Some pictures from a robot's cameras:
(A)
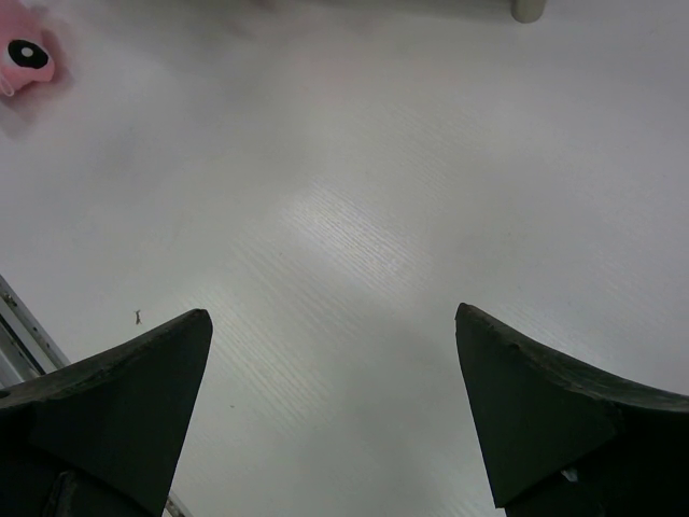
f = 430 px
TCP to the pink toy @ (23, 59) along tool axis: 327 mm
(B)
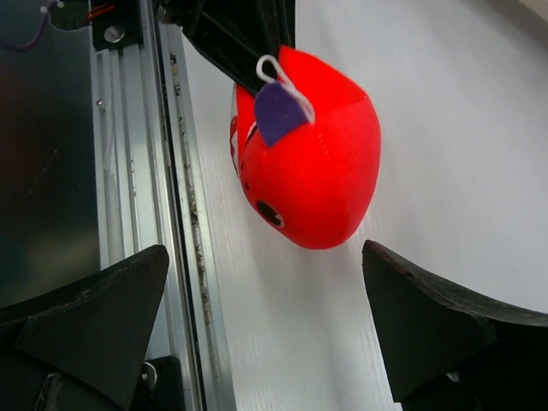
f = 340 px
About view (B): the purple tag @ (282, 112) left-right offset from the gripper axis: right by 9 mm
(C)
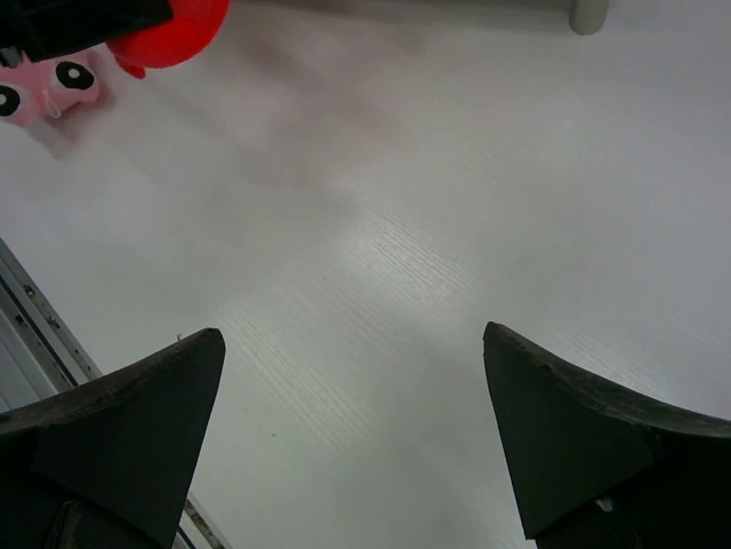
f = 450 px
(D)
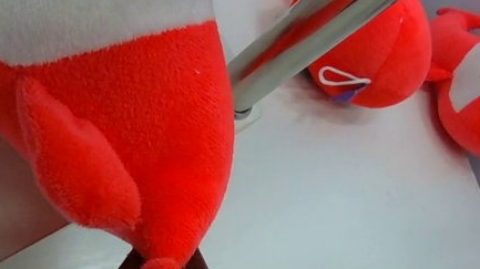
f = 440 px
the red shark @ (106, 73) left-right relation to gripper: left
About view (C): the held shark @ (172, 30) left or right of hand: left
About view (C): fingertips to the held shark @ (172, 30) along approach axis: 224 mm
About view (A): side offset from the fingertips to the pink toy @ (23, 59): left by 302 mm
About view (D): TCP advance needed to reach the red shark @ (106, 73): 20 mm
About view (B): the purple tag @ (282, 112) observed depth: 184 mm
